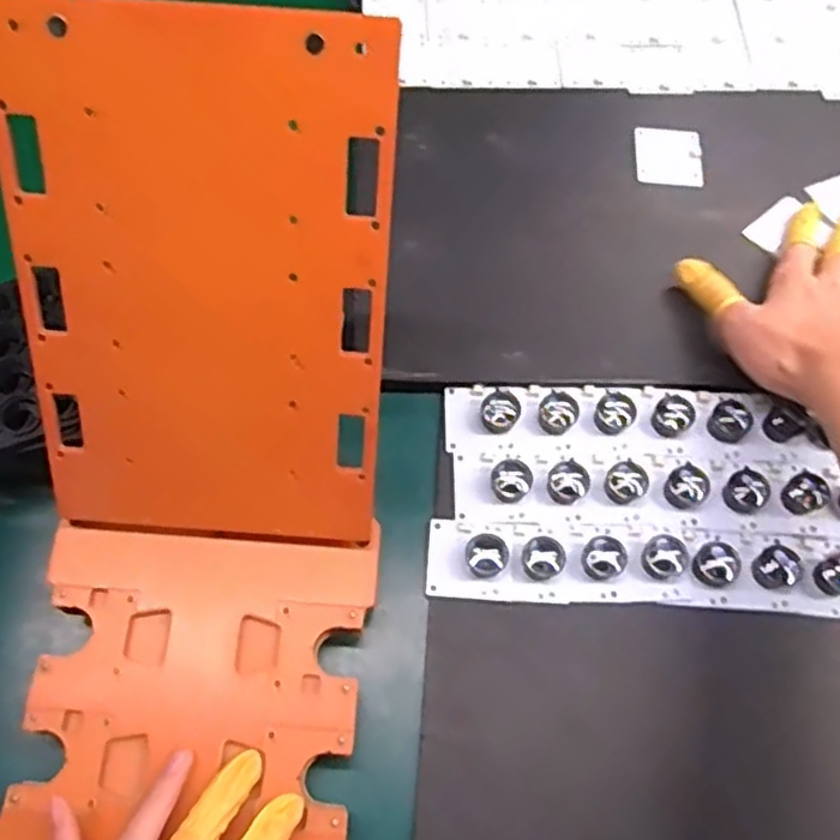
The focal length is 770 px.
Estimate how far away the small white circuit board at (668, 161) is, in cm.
53.5
